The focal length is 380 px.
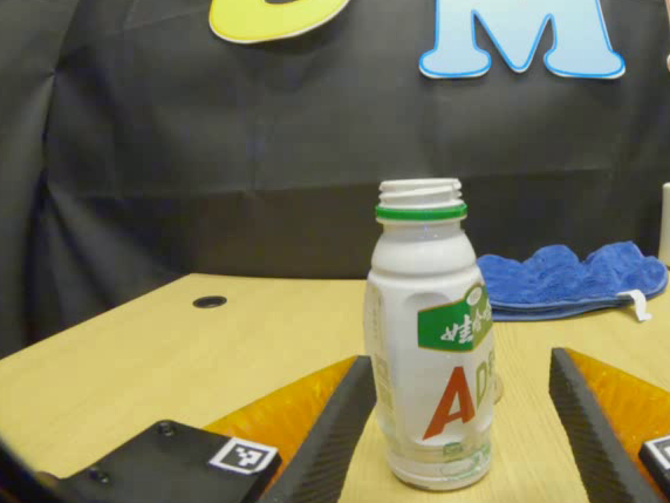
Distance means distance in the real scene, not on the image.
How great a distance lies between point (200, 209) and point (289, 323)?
32.7 centimetres

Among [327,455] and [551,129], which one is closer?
[327,455]

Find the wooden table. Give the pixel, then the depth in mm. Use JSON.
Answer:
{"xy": [172, 355], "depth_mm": 419}

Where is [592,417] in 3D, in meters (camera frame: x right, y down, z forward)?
(0.072, 0.064, 0.087)

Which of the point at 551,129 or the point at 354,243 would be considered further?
the point at 354,243

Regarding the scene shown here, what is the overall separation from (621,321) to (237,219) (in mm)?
627

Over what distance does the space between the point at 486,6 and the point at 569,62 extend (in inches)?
7.04

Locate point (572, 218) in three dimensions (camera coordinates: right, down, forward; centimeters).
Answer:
(38.4, -5.3, 52.1)

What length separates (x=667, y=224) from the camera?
465mm

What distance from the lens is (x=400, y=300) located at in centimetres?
15.9

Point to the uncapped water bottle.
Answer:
[431,341]

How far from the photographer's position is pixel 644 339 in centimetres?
28.3

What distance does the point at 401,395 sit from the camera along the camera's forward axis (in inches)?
6.73

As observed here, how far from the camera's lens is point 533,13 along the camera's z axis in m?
0.428

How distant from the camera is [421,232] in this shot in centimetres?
15.5

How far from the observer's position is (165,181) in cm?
69.7

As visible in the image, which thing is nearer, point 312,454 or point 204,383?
point 312,454

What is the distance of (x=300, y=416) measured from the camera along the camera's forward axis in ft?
0.388

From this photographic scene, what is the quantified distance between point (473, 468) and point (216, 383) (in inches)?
10.47
